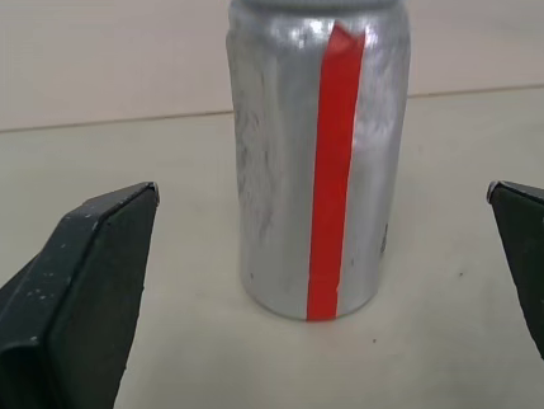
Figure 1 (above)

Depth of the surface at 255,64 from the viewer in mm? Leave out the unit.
128
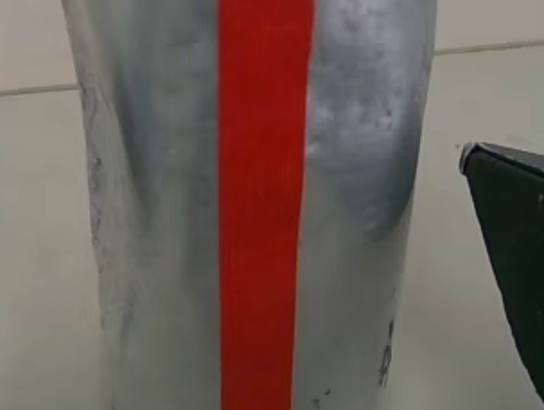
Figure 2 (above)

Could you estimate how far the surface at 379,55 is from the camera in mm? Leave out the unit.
83
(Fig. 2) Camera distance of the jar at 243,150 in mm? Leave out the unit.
84
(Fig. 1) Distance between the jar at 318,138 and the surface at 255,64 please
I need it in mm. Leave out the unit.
26
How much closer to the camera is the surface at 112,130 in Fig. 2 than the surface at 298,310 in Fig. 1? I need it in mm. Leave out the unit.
71
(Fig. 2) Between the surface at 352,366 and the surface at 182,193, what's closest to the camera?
surface at 182,193
